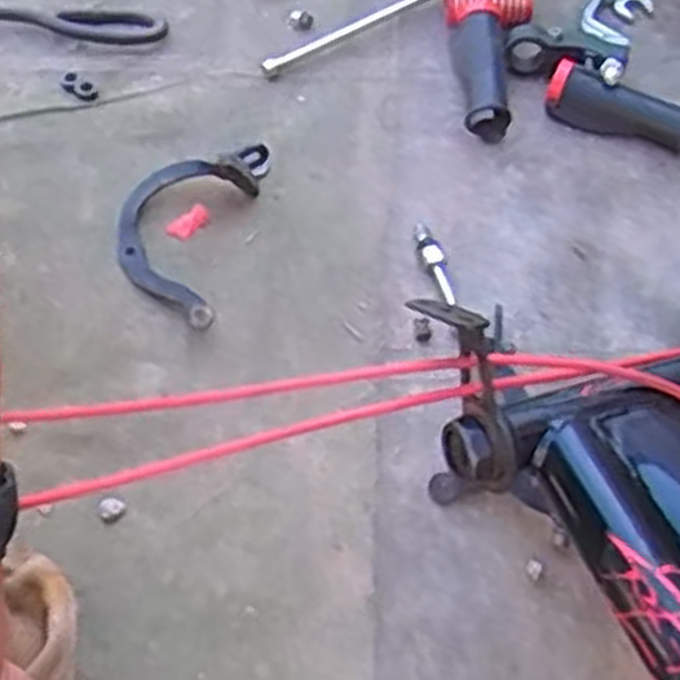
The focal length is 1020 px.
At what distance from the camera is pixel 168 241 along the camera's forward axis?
2.072 feet

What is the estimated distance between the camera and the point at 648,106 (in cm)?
64.7

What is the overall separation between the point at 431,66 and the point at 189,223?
0.205 meters

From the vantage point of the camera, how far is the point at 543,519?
54.1 centimetres

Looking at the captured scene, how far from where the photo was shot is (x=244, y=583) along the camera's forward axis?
0.528m

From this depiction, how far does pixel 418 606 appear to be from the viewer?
522 mm

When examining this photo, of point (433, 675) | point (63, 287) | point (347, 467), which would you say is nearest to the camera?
point (433, 675)

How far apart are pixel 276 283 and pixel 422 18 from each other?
0.801 feet

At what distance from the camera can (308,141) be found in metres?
0.673

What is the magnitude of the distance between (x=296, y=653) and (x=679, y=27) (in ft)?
1.616

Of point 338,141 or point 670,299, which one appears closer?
point 670,299

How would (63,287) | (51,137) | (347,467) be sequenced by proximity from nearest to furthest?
(347,467), (63,287), (51,137)

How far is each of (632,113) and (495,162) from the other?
9.4 centimetres

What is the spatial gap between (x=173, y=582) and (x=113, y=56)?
0.379m

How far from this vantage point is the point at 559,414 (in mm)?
463

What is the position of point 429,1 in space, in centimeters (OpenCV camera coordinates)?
(6.4, -24.2, 71.7)

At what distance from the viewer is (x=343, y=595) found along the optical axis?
0.526 metres

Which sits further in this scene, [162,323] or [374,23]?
[374,23]

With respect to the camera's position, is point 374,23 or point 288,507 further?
point 374,23

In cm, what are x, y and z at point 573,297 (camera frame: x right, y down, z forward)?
(14.0, -2.5, 60.3)

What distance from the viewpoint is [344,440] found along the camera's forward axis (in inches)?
22.46

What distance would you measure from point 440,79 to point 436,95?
0.039 ft

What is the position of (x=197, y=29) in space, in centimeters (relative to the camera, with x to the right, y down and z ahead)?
(-10.3, -22.5, 73.1)
